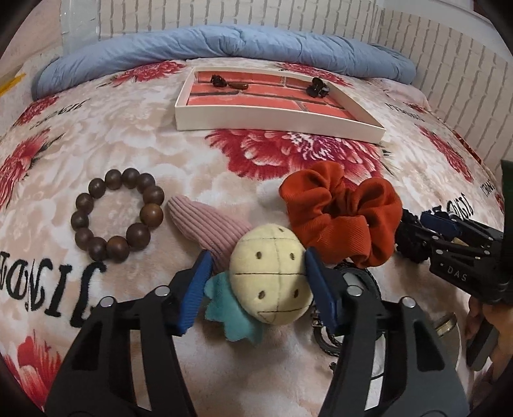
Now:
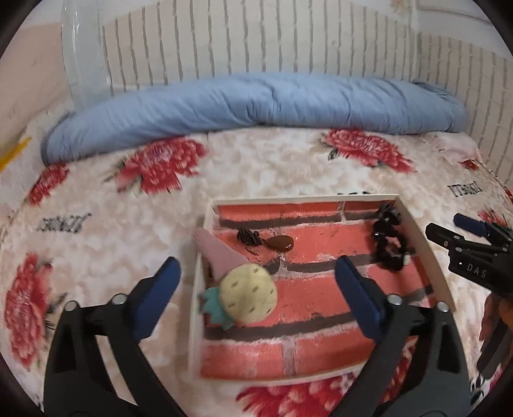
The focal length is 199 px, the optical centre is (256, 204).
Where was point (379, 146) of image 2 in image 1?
[324, 74]
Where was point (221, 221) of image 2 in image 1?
[200, 81]
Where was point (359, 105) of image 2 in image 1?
[310, 47]
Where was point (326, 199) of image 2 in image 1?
[272, 73]
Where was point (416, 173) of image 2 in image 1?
[354, 89]
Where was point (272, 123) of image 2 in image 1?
[238, 54]
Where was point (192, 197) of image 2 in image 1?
[177, 78]
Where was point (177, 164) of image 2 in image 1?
[163, 70]
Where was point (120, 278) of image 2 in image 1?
[120, 108]
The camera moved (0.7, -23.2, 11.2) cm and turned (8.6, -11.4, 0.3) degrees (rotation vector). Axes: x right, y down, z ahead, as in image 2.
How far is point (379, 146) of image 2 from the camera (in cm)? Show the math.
Same point in image 1: (324, 74)
Lens distortion: too large to triangulate
Depth ≈ 50.2 cm
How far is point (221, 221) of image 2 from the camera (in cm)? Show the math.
Same point in image 1: (200, 81)
Lens distortion: too large to triangulate
Depth ≈ 29.6 cm
